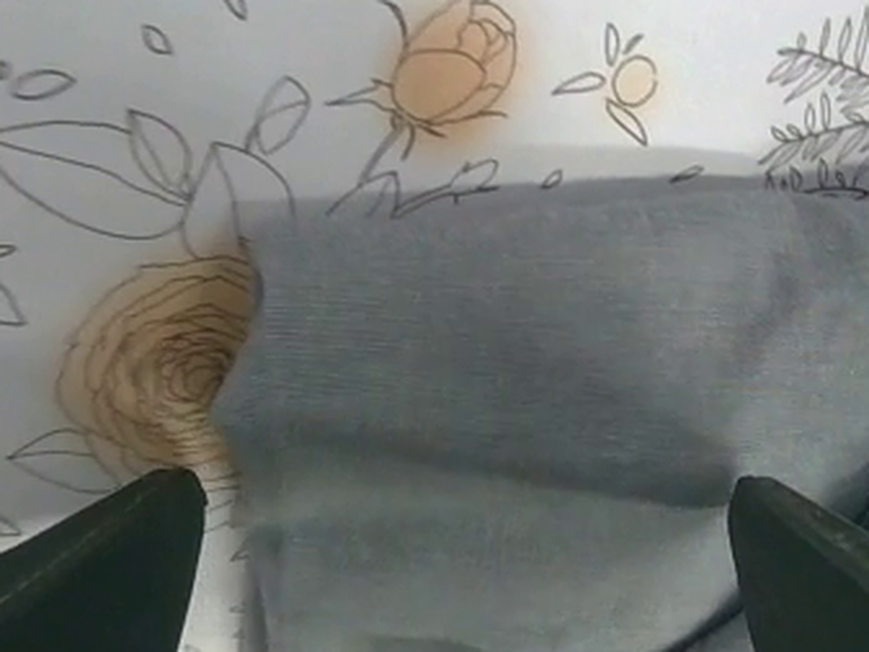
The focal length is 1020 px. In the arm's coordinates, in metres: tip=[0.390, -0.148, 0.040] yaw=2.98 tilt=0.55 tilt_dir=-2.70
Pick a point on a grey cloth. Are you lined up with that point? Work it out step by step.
Grey cloth: at (496, 416)
Spot straight below the gripper: (462, 496)
Error right in the picture ~ 0.005 m
Error up in the picture ~ 0.013 m
Picture right, in the arm's axes = (cos(yaw), sin(yaw)) = (cos(2.98), sin(2.98)) = (-0.987, 0.161)
Picture up, in the arm's axes = (-sin(yaw), cos(yaw)) = (-0.161, -0.987)
Move = error right * picture right + error up * picture up = 0.005 * (-0.987, 0.161) + 0.013 * (-0.161, -0.987) = (-0.007, -0.012) m
New position = tip + move = (0.390, -0.148) + (-0.007, -0.012) = (0.383, -0.160) m
Distance to move = sqrt((-0.007)**2 + (-0.012)**2) = 0.014 m
Lined up (within 0.02 m)? 0.014 < 0.02, so yes
